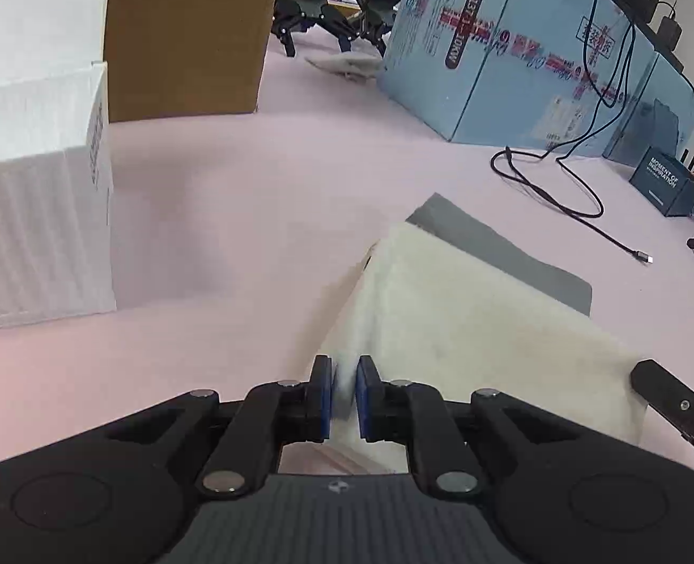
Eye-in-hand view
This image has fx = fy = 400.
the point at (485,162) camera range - 43.5 cm
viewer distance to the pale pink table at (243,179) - 28.4 cm
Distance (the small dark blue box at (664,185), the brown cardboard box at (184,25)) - 80.6 cm
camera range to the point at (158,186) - 25.5 cm
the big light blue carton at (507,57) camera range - 37.8 cm
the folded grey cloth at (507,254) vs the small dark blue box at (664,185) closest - the folded grey cloth
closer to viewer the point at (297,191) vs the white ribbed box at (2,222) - the white ribbed box at (2,222)
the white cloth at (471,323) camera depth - 19.3 cm
